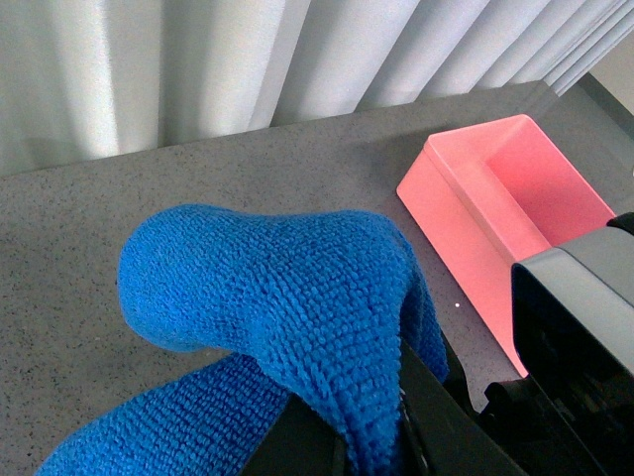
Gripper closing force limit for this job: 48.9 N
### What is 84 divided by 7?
It is 12

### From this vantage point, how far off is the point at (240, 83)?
I'd say 17.6 inches.

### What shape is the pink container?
It is a rectangular box with an open top.

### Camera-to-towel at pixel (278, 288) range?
It's 3.1 inches away.

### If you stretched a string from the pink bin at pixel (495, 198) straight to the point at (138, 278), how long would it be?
About 25.4 inches apart.

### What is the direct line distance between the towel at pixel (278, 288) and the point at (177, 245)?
Somewhere around 1.5 inches.

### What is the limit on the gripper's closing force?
The gripper's closing force limit is 48.9 N.

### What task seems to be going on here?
Picking up or moving a cloth

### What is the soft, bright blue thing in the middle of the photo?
It looks like a blue cloth, such as a towel.

